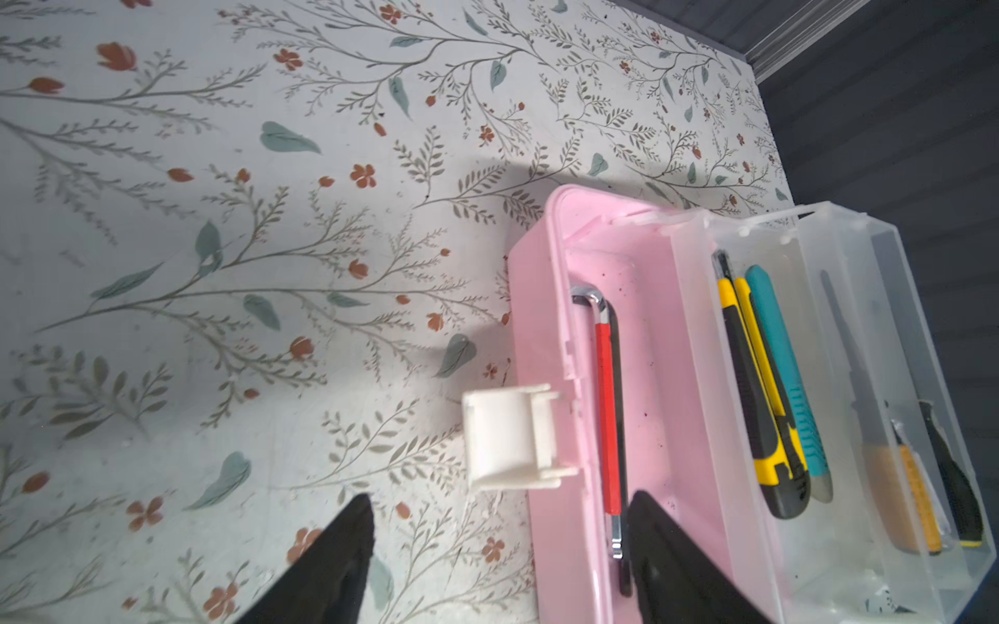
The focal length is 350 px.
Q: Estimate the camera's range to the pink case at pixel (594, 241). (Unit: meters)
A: approximately 0.28 metres
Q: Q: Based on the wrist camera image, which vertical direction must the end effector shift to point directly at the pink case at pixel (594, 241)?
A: up
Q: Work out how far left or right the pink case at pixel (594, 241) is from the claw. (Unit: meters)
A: 0.08 metres right
